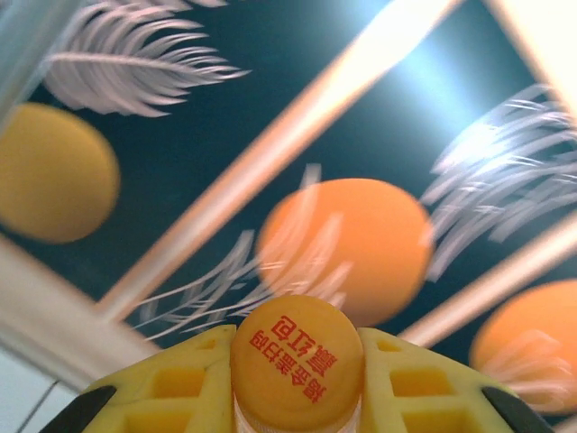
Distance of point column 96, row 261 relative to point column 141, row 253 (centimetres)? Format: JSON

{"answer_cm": 6.5}

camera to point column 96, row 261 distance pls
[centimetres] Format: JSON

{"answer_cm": 48.2}

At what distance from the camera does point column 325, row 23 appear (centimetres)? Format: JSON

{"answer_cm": 37.0}

